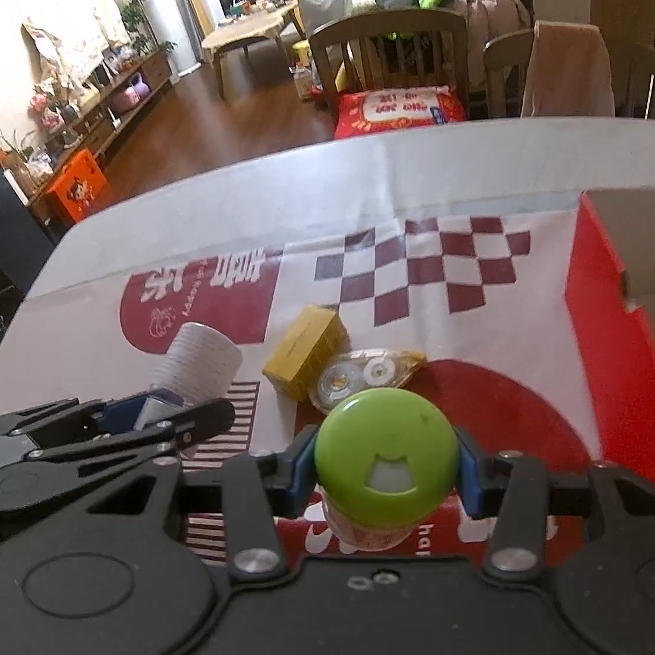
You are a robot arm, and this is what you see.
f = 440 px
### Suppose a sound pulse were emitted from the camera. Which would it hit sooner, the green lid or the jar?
the green lid

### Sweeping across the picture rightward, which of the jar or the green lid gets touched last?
the green lid

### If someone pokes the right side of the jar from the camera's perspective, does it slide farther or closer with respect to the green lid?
farther

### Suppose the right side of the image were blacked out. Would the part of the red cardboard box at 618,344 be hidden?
yes

